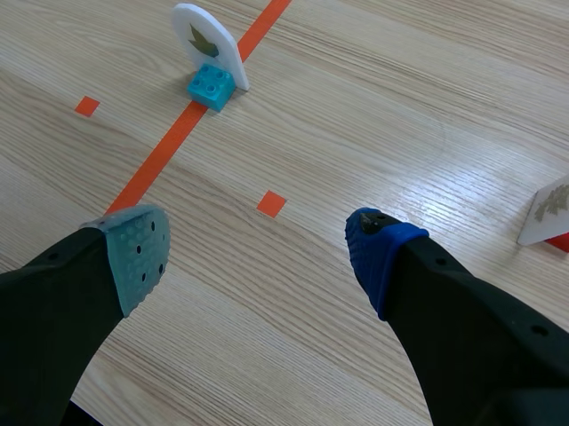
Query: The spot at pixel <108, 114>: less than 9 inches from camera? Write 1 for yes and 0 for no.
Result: 0
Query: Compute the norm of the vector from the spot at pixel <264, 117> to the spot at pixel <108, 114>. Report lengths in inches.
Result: 6.2 inches
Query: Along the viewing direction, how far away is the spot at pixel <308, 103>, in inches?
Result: Roughly 13.5 inches from the viewpoint.
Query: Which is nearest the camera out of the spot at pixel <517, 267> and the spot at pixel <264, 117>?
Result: The spot at pixel <517, 267> is closer.
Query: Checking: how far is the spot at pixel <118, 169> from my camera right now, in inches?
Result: Somewhere near 12.8 inches.
